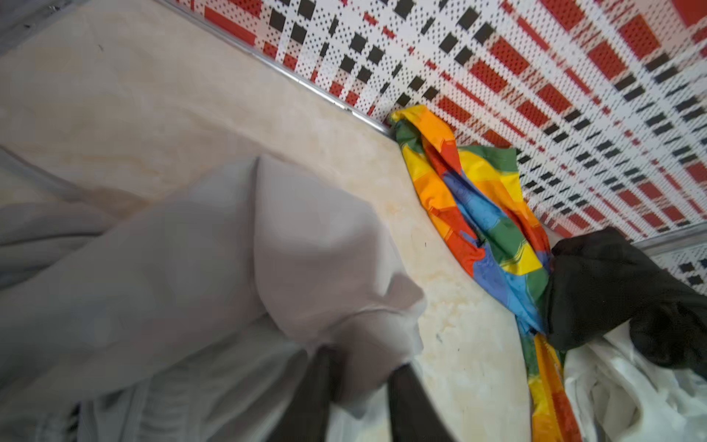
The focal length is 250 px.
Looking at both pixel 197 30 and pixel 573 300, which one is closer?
pixel 197 30

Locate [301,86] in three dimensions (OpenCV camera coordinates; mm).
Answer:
(-83, -178, 359)

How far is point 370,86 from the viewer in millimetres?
415

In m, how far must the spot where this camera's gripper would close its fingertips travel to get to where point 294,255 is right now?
0.057

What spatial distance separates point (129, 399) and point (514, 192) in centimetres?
58.7

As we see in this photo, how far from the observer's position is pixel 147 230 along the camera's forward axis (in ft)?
0.371

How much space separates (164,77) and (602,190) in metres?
0.806

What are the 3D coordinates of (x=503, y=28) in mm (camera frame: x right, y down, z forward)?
(194, -239, 332)

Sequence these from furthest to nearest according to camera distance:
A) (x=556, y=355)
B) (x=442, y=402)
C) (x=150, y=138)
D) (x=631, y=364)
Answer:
(x=556, y=355) → (x=631, y=364) → (x=442, y=402) → (x=150, y=138)

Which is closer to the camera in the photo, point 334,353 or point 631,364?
point 334,353

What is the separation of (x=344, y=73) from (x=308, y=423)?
432 mm

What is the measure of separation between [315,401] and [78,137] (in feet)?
0.890

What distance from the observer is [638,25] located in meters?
0.314

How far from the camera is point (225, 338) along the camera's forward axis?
120 millimetres

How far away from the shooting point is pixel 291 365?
0.128 m

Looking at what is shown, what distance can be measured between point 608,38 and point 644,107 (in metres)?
0.154

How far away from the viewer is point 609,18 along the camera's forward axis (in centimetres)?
31.1

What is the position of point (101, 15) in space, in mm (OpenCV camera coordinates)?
(-261, -193, 251)

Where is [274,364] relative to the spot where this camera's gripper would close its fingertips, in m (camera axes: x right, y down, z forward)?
(-0.042, 0.018, 0.032)

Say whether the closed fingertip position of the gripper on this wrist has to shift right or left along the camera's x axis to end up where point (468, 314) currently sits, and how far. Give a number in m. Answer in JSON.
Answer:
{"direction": "right", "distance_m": 0.148}

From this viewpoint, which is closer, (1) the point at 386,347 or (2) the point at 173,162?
(1) the point at 386,347

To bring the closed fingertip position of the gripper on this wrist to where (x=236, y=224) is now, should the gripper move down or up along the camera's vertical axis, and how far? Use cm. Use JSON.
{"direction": "up", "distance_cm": 4.8}

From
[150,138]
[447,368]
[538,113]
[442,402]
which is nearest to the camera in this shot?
[150,138]

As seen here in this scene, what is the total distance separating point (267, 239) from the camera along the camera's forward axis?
0.413ft

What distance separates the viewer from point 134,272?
0.347 ft

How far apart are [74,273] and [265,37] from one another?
0.381 metres

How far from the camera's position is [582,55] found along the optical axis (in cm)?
34.8
